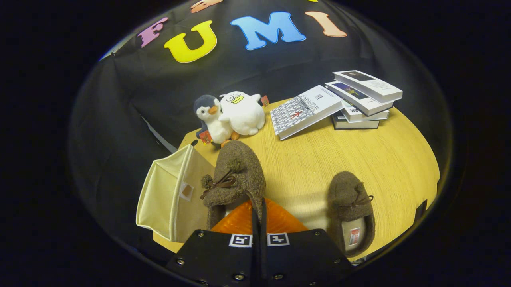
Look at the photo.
| the white round bird at pixel (242, 109) real width (centimetres) | 15.4 |
| est. distance the white round bird at pixel (242, 109) to the penguin at pixel (206, 105) (centimetres) | 12.6 |
